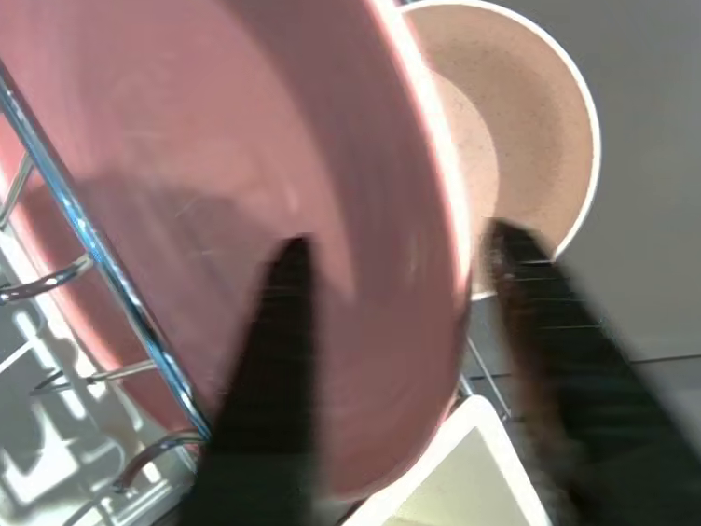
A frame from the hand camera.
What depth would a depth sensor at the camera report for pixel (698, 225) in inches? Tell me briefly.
The distance from the camera to pixel (698, 225) is 13.0 inches.
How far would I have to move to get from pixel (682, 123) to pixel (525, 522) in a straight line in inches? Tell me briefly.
Going straight from pixel (682, 123) to pixel (525, 522) covers 8.5 inches.
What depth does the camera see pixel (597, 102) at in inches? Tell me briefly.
The range from the camera to pixel (597, 102) is 13.3 inches.
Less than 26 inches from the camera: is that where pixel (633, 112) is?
yes
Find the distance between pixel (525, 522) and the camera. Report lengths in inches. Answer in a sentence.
The estimated depth of pixel (525, 522) from the camera is 9.7 inches.
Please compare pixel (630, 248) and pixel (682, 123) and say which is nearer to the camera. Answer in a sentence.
In this photo, of pixel (630, 248) and pixel (682, 123), the one closer to the camera is pixel (682, 123).
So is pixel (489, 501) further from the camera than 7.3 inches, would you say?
yes
